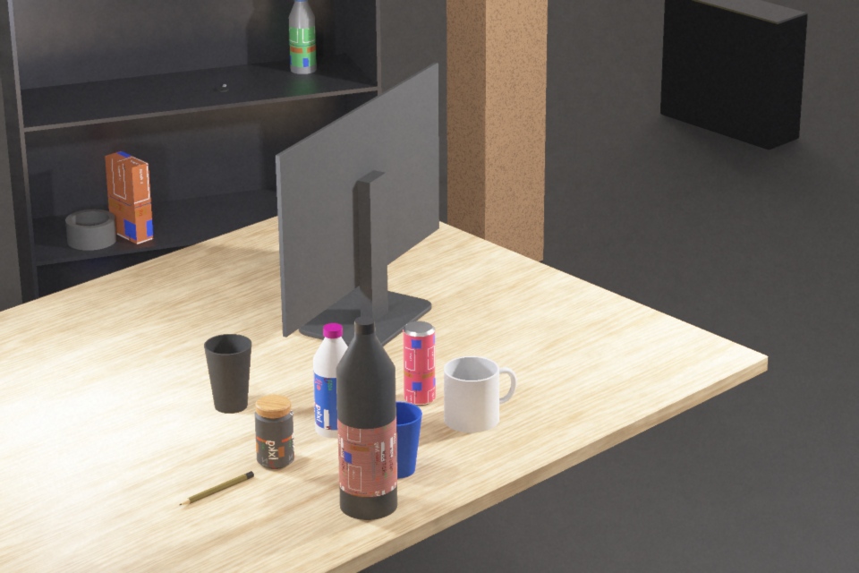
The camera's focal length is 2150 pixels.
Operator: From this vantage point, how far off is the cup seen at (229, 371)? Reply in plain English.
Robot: The camera is separated from the cup seen at (229, 371) by 3.49 m.
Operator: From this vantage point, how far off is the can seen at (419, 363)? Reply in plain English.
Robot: The camera is separated from the can seen at (419, 363) by 3.52 m.
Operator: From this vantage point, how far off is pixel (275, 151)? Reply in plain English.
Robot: The camera is separated from pixel (275, 151) by 4.58 m.
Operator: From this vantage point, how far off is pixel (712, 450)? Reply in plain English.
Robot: The camera is separated from pixel (712, 450) by 4.72 m.
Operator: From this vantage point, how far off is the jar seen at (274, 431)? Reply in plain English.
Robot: The camera is separated from the jar seen at (274, 431) by 3.33 m.
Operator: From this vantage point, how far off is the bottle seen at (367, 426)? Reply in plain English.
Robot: The camera is separated from the bottle seen at (367, 426) by 3.16 m.
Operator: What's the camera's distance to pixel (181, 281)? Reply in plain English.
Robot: The image puts pixel (181, 281) at a depth of 4.02 m.
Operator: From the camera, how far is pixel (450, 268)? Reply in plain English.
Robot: Pixel (450, 268) sits 4.06 m from the camera.
